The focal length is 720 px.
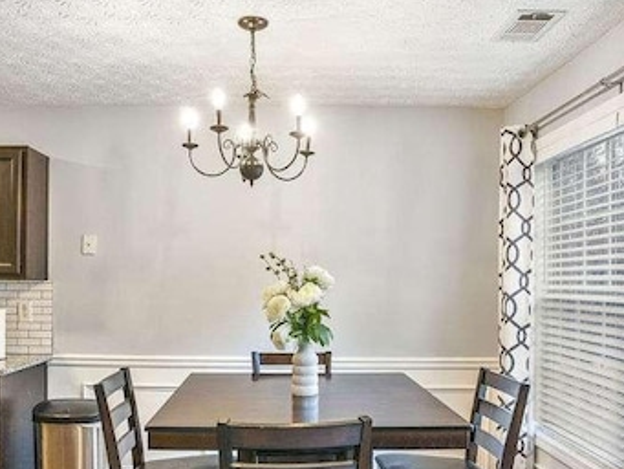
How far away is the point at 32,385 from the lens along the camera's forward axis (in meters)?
4.02

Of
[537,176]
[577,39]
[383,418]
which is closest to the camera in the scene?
[383,418]

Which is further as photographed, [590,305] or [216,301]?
[216,301]

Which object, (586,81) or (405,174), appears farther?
(405,174)

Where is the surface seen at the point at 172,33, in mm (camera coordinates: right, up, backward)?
(-591, 847, -3086)

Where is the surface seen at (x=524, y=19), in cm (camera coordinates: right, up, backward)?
(84, 85, -291)

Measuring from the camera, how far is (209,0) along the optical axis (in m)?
2.71

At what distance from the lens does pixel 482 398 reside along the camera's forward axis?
10.0 feet

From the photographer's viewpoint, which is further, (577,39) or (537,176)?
(537,176)

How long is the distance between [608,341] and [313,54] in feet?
5.94

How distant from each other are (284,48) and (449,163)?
4.96 ft

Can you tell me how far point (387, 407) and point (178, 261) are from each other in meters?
2.02

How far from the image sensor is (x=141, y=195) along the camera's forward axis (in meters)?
4.33

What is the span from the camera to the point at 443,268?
4.35 meters

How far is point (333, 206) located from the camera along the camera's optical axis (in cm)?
436

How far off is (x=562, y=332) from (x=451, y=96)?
4.80 feet

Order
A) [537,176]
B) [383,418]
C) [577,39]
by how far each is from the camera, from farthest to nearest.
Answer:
[537,176] → [577,39] → [383,418]

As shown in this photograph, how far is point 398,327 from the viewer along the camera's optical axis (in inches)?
170

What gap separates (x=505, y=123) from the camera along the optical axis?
434cm

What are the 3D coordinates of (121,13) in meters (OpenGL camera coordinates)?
(-0.75, 0.86, -2.85)

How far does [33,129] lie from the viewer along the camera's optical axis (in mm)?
4342

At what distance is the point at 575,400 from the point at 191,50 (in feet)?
7.91

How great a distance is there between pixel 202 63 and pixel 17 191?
132 cm
